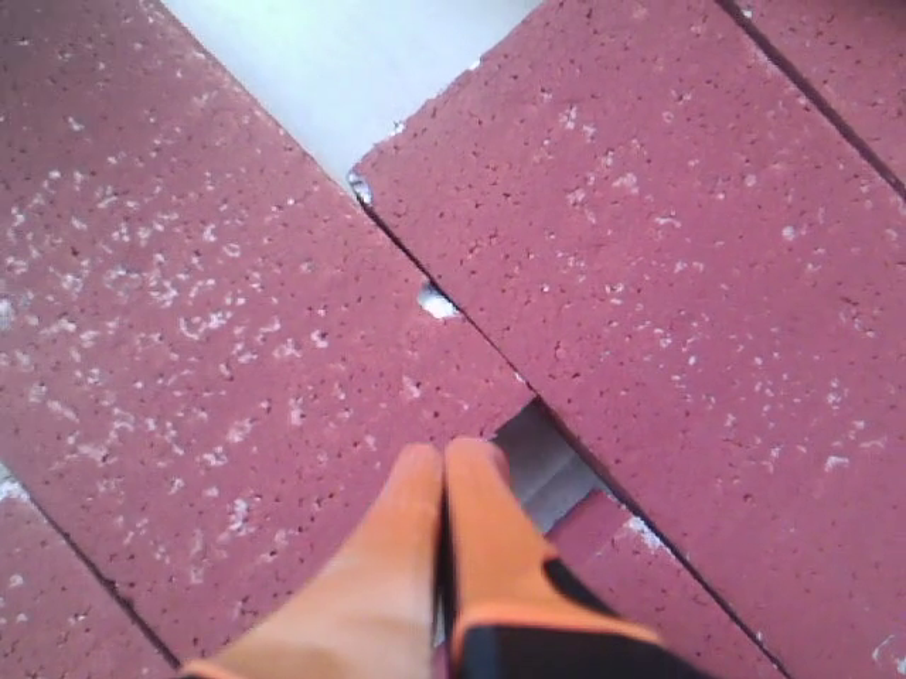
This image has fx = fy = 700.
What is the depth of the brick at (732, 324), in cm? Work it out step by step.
Physical span ≈ 11.5 cm
Opposite edges: (590, 451), (889, 186)
Span in the image = √((889 − 590)² + (451 − 186)²) = 400 px
Depth = focal length × physical span / span in the image = 700 × 11.5 / 400 = 20.1 cm
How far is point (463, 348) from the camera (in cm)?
19.7
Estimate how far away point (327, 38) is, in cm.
24.9
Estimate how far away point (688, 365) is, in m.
0.199
